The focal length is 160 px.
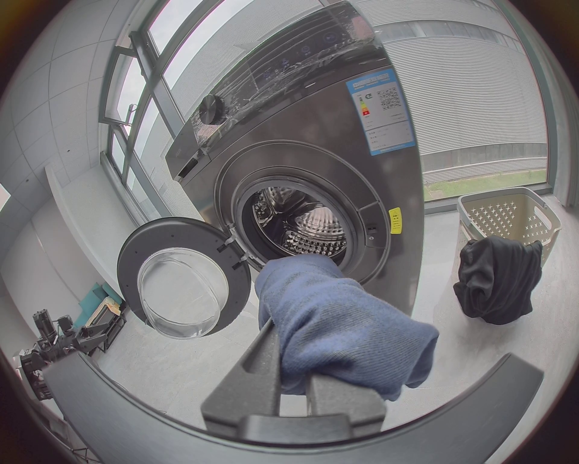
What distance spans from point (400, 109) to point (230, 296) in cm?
62.8

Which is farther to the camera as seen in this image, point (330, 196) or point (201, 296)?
point (201, 296)

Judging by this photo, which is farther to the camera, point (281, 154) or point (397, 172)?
point (281, 154)

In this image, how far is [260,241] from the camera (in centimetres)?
50.4

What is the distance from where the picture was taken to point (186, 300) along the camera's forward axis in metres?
0.43

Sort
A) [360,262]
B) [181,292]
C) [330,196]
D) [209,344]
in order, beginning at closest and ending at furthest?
[330,196] → [360,262] → [181,292] → [209,344]

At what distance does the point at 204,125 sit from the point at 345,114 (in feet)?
0.90

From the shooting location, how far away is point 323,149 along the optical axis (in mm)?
223

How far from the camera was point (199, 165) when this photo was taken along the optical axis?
34.1cm

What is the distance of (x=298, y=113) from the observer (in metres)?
0.20

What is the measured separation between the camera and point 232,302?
1.661 ft

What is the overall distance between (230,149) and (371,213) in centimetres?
29.8

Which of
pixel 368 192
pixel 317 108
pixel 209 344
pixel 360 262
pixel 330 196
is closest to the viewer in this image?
pixel 317 108

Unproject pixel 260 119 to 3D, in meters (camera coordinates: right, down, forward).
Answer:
(-0.048, -0.184, 0.222)

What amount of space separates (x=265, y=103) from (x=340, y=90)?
113 mm

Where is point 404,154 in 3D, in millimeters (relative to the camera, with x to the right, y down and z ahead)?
(162, -109, 177)

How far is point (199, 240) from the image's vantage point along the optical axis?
1.352ft

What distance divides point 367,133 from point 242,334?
0.95 meters

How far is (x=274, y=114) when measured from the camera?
0.695ft

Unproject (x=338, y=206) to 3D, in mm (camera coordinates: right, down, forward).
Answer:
(89, -45, 278)

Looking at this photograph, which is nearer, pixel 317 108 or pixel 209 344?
pixel 317 108

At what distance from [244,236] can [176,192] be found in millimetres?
1991

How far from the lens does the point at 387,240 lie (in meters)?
0.28
